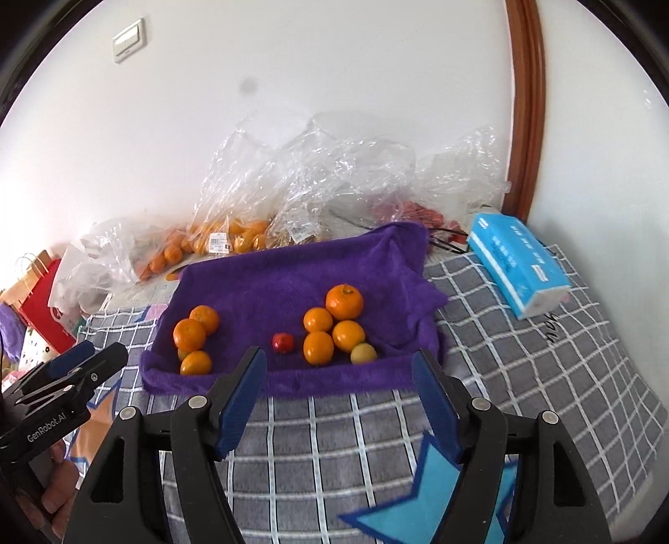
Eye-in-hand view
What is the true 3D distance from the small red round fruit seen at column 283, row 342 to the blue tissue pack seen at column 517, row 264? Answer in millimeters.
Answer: 288 millimeters
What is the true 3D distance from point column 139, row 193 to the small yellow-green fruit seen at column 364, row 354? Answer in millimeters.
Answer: 583 millimeters
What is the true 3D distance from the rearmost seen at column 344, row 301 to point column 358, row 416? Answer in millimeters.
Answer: 123 millimeters
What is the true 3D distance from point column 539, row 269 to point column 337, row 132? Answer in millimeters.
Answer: 394 millimeters
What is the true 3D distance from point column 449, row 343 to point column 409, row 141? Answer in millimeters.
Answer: 378 millimeters
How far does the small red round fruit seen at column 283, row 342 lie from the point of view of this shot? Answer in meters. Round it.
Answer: 0.27 meters
